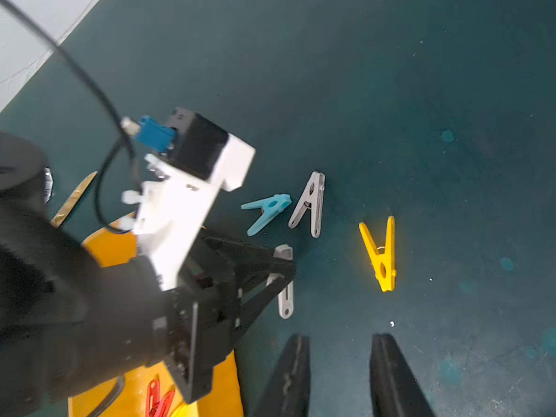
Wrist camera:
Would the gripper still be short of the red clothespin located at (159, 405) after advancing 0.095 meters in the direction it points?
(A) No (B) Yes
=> (B) Yes
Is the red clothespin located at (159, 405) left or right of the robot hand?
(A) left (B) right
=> (A) left
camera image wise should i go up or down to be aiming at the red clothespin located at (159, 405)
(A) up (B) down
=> (B) down
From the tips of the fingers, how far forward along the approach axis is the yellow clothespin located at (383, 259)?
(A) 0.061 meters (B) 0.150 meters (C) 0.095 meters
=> (B) 0.150 meters
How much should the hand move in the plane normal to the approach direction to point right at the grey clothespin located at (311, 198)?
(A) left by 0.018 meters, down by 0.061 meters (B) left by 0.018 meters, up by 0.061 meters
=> (A) left by 0.018 meters, down by 0.061 meters
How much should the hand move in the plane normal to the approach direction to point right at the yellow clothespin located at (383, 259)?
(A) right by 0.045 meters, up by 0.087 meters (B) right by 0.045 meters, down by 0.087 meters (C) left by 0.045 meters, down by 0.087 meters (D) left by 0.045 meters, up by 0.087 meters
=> (B) right by 0.045 meters, down by 0.087 meters
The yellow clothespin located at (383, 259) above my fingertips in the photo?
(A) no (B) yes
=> (B) yes
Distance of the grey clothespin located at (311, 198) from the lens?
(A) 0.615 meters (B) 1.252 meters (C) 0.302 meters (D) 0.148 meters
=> (C) 0.302 meters
